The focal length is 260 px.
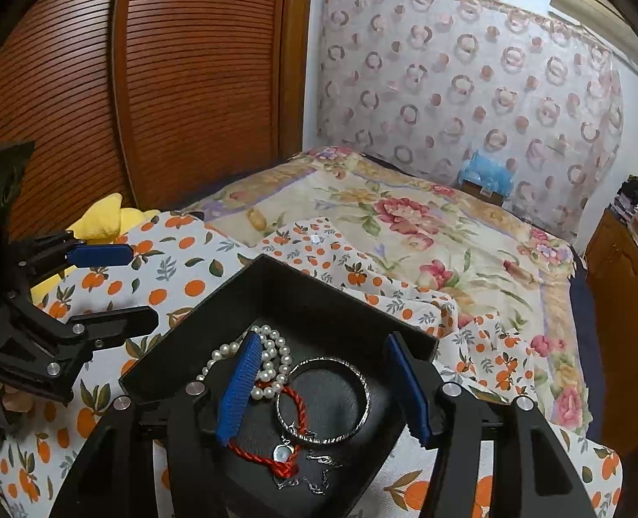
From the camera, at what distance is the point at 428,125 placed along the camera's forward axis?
1.56 meters

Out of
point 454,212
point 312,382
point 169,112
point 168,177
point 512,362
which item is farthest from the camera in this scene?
point 454,212

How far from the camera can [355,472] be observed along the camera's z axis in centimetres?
11.1

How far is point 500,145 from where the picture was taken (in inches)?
52.74

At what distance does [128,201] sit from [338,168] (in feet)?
2.90

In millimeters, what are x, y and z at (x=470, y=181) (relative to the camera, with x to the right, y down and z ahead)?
(990, -522, 1473)

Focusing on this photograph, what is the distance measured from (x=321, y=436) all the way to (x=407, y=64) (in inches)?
78.94

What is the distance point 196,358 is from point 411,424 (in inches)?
5.46

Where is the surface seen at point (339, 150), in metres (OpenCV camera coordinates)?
(0.101, -0.560, 1.273)

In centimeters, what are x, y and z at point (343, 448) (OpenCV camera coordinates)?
(1.5, 11.4, 12.8)

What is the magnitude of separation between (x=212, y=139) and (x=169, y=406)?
103.0 centimetres

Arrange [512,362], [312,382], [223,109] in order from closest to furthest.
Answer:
[312,382] < [512,362] < [223,109]

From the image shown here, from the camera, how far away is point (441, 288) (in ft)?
2.05

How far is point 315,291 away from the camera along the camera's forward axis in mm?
163

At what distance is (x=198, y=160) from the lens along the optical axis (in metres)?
0.87

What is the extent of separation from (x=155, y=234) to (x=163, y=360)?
226 mm

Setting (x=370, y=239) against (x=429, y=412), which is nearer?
(x=429, y=412)

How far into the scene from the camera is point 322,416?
146mm

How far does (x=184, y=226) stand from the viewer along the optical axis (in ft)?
1.00

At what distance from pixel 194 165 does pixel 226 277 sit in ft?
2.68

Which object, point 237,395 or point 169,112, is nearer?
point 237,395

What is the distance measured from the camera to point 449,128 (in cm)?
148.7

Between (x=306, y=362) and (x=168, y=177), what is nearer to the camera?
(x=306, y=362)
